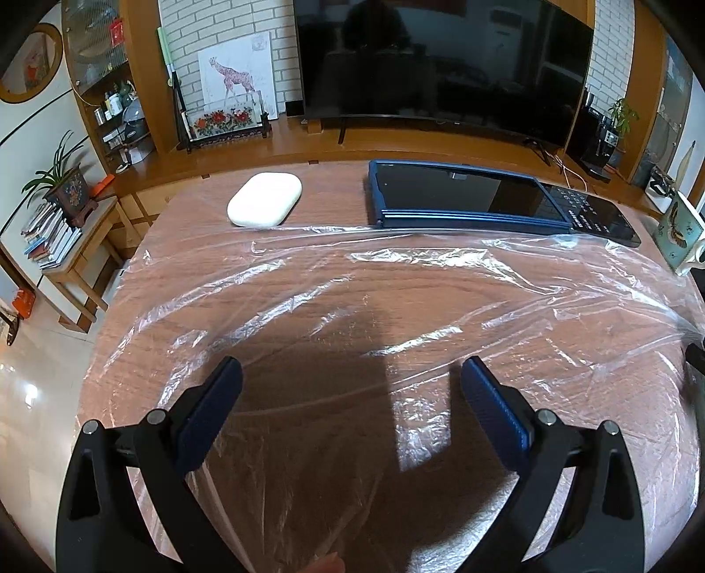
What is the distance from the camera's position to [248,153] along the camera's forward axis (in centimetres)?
92.5

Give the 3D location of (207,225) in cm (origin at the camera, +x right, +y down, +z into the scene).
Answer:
(-10.8, -4.8, 18.1)

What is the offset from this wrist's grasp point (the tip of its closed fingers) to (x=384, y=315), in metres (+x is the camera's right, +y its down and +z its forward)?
(0.017, -0.021, 0.003)

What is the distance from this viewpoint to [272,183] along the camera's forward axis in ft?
0.585

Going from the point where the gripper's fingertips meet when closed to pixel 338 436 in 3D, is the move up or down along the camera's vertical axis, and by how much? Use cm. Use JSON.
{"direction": "down", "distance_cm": 2.6}

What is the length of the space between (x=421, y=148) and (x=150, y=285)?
39.02 inches

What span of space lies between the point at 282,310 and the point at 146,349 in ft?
0.286

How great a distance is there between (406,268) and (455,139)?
43.18 inches

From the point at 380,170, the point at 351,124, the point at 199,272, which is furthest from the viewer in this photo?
the point at 351,124

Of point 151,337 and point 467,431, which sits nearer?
point 467,431

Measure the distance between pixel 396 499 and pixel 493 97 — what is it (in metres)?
1.239

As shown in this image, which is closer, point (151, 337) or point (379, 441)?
point (379, 441)

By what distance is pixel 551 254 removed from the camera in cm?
15.4

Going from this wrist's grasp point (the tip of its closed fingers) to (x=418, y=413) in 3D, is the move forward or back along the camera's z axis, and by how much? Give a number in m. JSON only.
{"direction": "back", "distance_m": 0.026}

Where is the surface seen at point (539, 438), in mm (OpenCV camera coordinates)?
(54, 43, 54)

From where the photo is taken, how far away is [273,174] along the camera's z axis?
18.4 centimetres

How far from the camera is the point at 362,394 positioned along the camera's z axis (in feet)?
0.364

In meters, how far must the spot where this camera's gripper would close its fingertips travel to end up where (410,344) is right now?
0.031

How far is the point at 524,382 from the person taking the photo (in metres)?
0.108

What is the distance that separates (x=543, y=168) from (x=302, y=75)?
1062 mm

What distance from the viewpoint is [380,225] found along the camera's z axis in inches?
6.38

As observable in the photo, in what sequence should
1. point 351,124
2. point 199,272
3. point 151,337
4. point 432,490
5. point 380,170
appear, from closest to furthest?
1. point 432,490
2. point 151,337
3. point 199,272
4. point 380,170
5. point 351,124

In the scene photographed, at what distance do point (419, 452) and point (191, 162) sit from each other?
1293 millimetres

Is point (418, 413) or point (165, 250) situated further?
point (165, 250)

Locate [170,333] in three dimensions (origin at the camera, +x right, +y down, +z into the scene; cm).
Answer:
(-10.2, 2.6, 12.8)

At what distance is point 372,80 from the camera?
786mm

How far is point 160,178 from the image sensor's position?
36.21 inches
